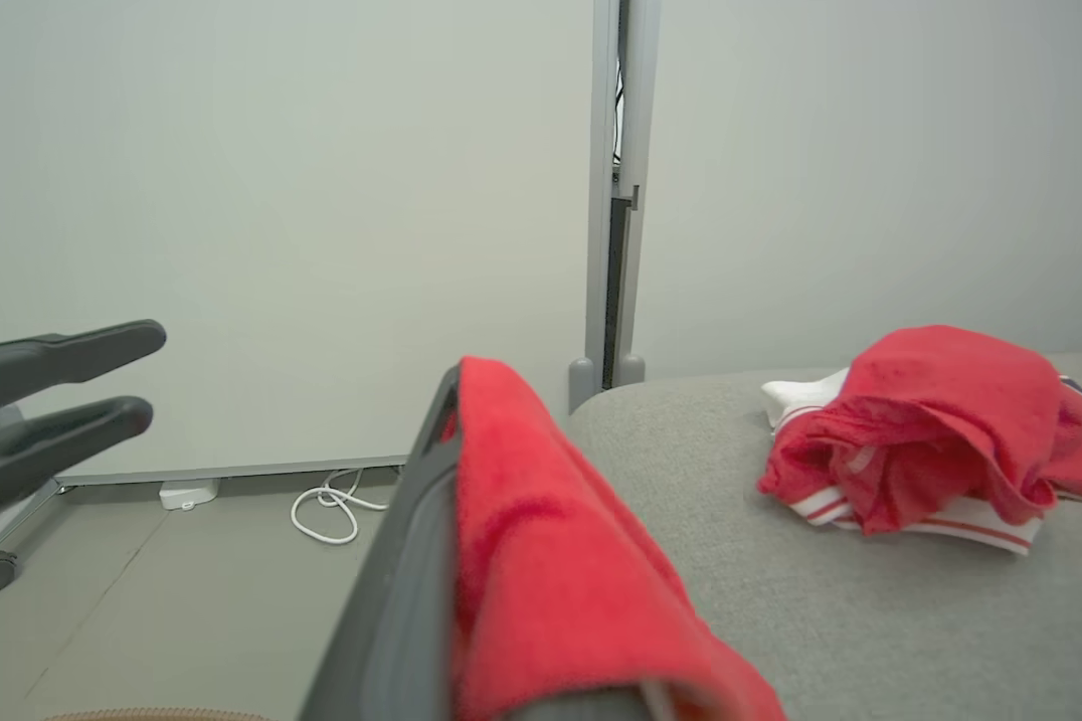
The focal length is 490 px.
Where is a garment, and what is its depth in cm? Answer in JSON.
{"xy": [903, 456], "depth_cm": 24.6}
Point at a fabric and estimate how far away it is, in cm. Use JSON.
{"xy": [903, 626], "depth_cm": 22.7}
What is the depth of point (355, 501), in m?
0.871
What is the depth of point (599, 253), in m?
0.714
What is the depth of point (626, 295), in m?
0.742
